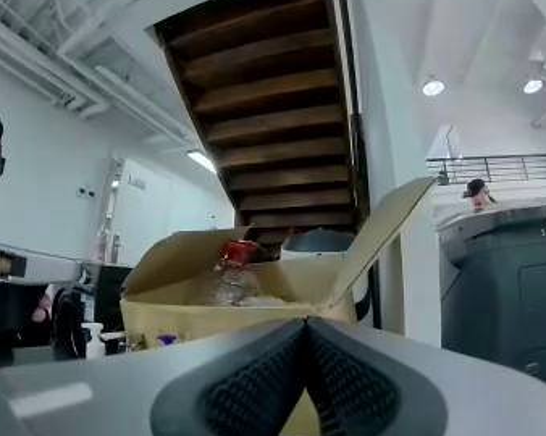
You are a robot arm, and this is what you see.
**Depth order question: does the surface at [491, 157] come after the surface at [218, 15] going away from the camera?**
yes

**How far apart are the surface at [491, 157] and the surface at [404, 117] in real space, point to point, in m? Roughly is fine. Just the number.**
6.3

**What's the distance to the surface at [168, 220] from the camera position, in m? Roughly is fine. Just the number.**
3.2

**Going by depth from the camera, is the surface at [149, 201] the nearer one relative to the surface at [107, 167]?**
no

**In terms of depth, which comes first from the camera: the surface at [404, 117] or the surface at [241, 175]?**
surface at [404, 117]

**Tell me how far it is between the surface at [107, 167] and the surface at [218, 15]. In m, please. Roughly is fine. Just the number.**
2.0

